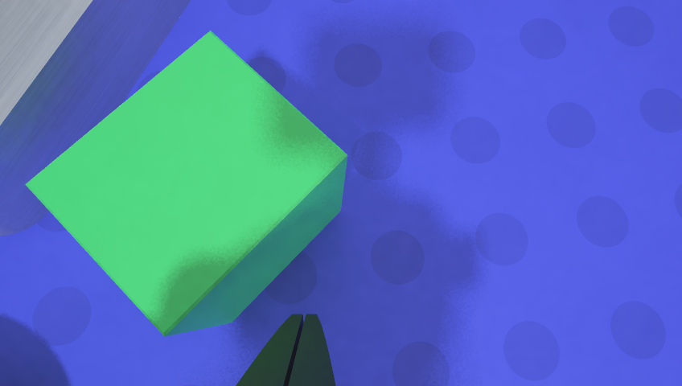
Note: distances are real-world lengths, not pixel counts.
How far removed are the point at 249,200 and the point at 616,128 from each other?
8.08 inches

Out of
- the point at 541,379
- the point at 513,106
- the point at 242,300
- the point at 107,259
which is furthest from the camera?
the point at 513,106

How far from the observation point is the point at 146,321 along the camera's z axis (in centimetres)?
19.9

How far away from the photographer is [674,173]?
22.4cm

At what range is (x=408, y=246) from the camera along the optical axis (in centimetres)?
21.1

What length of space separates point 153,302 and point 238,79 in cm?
7.2

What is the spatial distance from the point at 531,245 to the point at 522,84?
3.46 inches

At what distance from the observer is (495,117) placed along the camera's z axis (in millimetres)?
229

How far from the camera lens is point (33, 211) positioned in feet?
0.66

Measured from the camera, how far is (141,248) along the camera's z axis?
123mm

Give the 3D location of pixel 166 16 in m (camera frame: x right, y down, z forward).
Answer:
(-0.093, -0.094, 0.228)

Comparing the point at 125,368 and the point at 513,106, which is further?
the point at 513,106

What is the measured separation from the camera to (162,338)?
197mm

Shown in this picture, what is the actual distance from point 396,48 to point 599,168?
124 millimetres

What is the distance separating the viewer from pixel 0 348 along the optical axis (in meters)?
0.19

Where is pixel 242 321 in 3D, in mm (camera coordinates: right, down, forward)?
(-46, 60, 200)

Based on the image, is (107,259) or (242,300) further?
(242,300)

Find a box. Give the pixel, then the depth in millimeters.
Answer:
(197, 189), 128 millimeters
